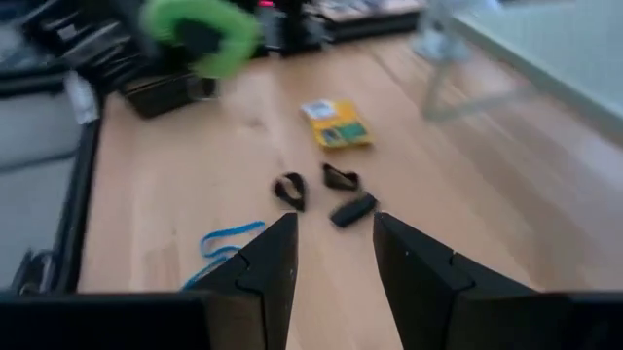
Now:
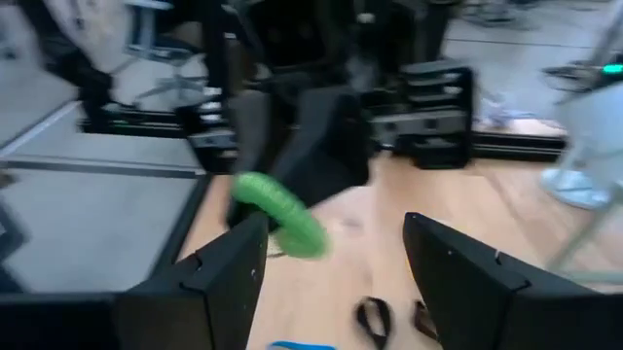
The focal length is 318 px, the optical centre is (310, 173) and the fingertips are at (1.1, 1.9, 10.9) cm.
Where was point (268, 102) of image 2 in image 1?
out of view
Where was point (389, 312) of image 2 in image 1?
[302, 181]
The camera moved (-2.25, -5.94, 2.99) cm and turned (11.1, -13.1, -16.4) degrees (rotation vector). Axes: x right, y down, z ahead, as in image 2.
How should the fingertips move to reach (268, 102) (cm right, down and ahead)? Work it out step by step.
Match in image 1: out of view, so can't triangulate
Estimated depth ≈ 17.2 cm
Right of the camera = (x - centre x) * depth / focal length = (268 - 310) * 17.2 / 318 = -2.3 cm
Down from the camera = (y - centre y) * depth / focal length = (102 - 173) * 17.2 / 318 = -3.8 cm
Offset = (right, down, depth) - fingertips = (-2.3, -3.8, 17.2) - (1.1, 1.9, 10.9) = (-3.4, -5.7, 6.3) cm
Would closing now pinch that exact spot? no
